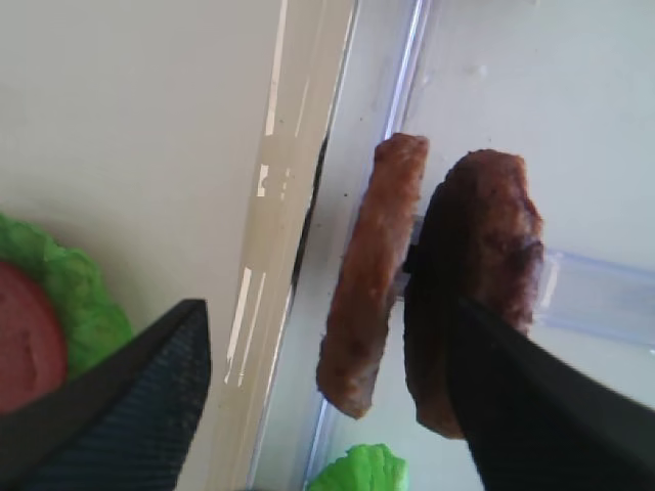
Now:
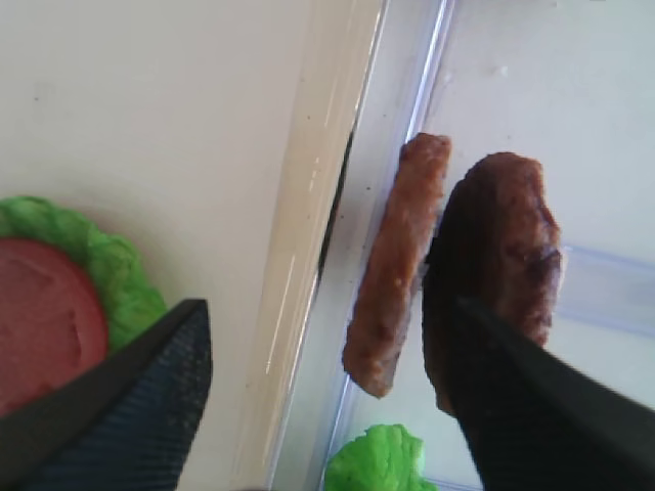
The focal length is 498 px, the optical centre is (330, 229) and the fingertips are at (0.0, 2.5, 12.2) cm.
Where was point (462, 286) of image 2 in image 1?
[444, 293]
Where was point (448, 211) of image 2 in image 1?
[428, 215]
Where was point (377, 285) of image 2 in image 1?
[351, 296]
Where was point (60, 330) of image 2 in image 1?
[14, 352]
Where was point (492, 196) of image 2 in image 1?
[472, 190]
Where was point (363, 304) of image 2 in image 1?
[337, 317]
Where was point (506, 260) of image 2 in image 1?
[484, 251]
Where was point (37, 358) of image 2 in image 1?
out of view
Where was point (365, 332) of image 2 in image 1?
[340, 348]
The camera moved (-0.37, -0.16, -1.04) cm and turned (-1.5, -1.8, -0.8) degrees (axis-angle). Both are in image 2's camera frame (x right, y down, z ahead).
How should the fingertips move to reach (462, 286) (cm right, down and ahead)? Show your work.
Match in image 1: (444, 293)
Lens distortion: small
With the camera's turn undone = (444, 293) rotated by (1.5, 1.8, 0.8) degrees = (459, 282)
Parallax in y = 282 - 286 = -4 px, too small to triangulate
Depth by eye ≈ 16.6 cm
Right of the camera = (x - centre x) * depth / focal length = (462 - 330) * 16.6 / 498 = 4.4 cm
Down from the camera = (y - centre y) * depth / focal length = (286 - 229) * 16.6 / 498 = 1.9 cm
From the fingertips = (right, down, depth) - fingertips = (4.4, 1.9, 16.6) - (0.0, 2.5, 12.2) = (4.4, -0.6, 4.4) cm
Between the fingers? no
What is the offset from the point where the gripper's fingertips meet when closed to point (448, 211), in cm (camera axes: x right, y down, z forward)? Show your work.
Match in image 1: (428, 215)
Lens distortion: small
With the camera's turn undone = (428, 215) rotated by (1.5, 1.8, 0.8) degrees = (445, 203)
Parallax in y = 203 - 211 = -8 px, too small to triangulate
Depth by eye ≈ 20.0 cm
Right of the camera = (x - centre x) * depth / focal length = (448 - 330) * 20.0 / 498 = 4.7 cm
Down from the camera = (y - centre y) * depth / focal length = (211 - 229) * 20.0 / 498 = -0.7 cm
From the fingertips = (right, down, depth) - fingertips = (4.7, -0.7, 20.0) - (0.0, 2.5, 12.2) = (4.7, -3.2, 7.8) cm
Between the fingers? no
